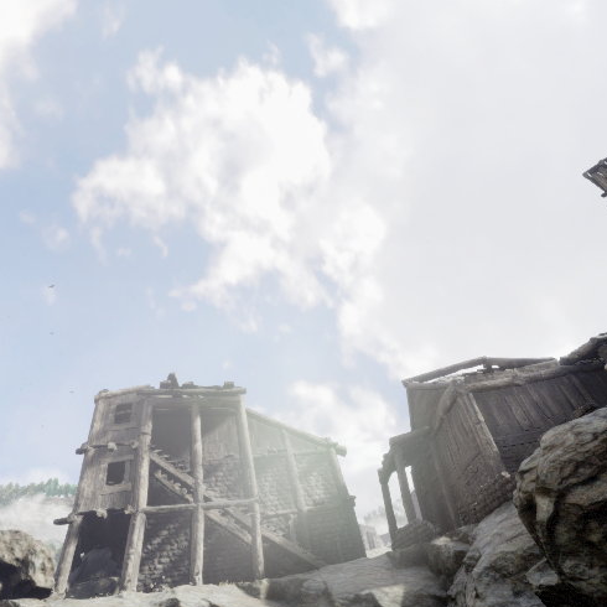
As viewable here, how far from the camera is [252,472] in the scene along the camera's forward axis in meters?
17.6

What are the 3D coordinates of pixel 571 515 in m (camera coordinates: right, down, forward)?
(3.30, 2.64, 4.85)

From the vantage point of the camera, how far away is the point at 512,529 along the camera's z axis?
8.67 metres

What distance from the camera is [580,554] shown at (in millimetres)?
4704

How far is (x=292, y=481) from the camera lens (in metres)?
19.8

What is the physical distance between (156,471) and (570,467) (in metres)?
18.0

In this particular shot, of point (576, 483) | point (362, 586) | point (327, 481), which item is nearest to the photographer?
point (576, 483)

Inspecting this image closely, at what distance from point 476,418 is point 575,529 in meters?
11.6

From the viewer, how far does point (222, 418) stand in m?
21.5

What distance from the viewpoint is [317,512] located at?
753 inches

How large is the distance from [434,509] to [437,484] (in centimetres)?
123

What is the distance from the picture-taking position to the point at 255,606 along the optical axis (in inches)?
455

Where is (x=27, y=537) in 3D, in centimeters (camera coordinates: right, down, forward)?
(-778, 663, 1080)

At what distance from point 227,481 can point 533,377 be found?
14.9 metres

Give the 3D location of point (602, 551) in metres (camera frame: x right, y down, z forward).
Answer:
(3.42, 2.87, 4.50)

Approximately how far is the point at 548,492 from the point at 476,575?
4.01 meters

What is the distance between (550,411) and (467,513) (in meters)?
5.58

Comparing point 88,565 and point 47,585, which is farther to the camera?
point 88,565

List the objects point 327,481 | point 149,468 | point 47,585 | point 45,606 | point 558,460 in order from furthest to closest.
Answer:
point 327,481, point 149,468, point 47,585, point 45,606, point 558,460

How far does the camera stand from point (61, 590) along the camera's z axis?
13205 millimetres

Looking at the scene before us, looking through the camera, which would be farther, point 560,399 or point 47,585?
point 560,399

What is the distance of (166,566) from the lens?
52.8ft

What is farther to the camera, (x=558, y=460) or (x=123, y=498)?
(x=123, y=498)
